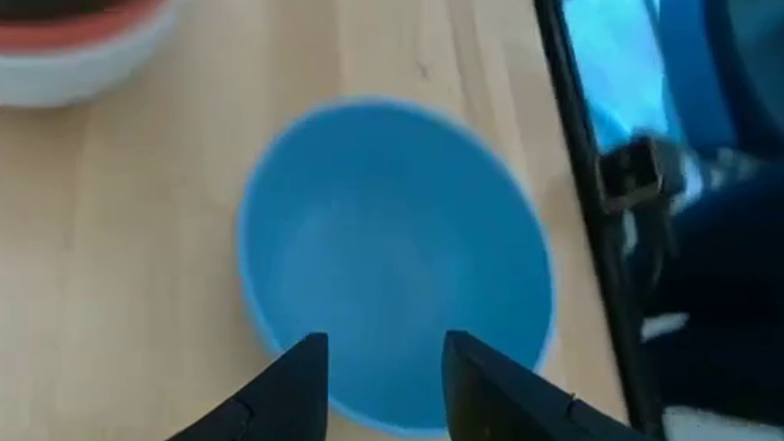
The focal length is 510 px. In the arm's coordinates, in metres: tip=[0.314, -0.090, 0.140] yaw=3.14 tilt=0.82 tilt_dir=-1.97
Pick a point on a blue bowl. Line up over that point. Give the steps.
Blue bowl: at (392, 248)
Where the gripper would land: (235, 416)
Error right in the image ≈ 0.081 m
Error up in the image ≈ 0.095 m
Image right, in the arm's axes = (cos(yaw), sin(yaw)) = (cos(3.14), sin(3.14)) = (-1.000, 0.002)
Image up, in the arm's axes = (-sin(yaw), cos(yaw)) = (-0.002, -1.000)
Move = error right × image right + error up × image up = 0.081 × (-1.000, 0.002) + 0.095 × (-0.002, -1.000) = (-0.081, -0.095) m
Target = tip + move = (0.314, -0.090) + (-0.081, -0.095) = (0.233, -0.185) m
Distance to move = √((-0.081)² + (-0.095)²) = 0.125 m
Lined up before moving (within 0.02 m)? 0.125 ≥ 0.02, so no
